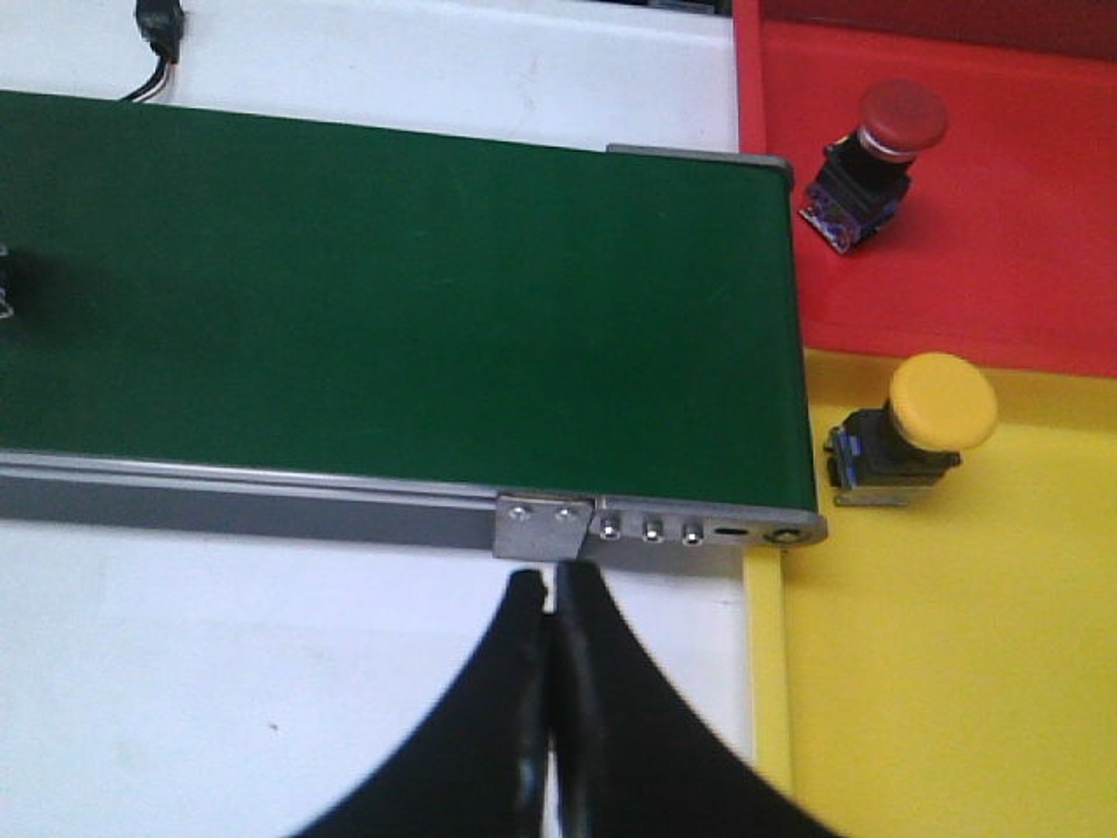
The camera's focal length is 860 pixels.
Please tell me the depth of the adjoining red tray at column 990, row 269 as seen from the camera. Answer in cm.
43.1cm
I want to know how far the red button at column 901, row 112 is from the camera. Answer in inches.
14.4in
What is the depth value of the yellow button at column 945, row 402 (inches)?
12.0in
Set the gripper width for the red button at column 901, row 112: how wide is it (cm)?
3.5cm
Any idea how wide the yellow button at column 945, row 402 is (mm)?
36mm
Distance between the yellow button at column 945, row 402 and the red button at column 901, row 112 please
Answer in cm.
13.7cm
